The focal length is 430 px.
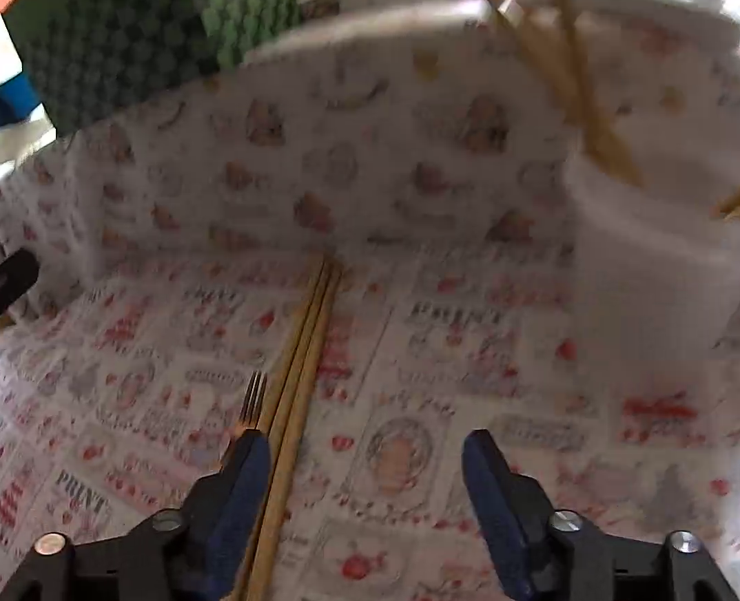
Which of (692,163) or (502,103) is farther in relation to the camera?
(502,103)

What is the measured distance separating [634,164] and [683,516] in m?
0.157

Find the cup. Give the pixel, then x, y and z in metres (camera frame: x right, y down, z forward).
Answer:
[664, 264], at (0.096, -0.013, 0.114)

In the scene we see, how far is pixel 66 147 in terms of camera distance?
0.284 meters

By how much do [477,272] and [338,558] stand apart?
0.178 metres

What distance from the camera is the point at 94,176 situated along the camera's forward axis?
11.77 inches

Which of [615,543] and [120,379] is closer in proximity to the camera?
[615,543]

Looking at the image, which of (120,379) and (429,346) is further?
(120,379)

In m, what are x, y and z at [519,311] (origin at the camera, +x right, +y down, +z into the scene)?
(0.082, 0.005, 0.223)

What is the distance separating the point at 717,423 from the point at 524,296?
0.425 ft

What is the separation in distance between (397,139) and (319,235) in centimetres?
9.7

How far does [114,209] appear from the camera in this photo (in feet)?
1.062

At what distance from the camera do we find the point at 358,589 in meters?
0.133

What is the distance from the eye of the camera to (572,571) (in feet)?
0.176

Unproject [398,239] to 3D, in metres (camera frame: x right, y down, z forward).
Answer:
(0.019, -0.041, 0.284)

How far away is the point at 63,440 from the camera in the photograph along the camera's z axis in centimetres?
21.4

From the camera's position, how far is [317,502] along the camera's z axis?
16.4cm

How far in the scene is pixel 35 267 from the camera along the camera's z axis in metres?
0.144
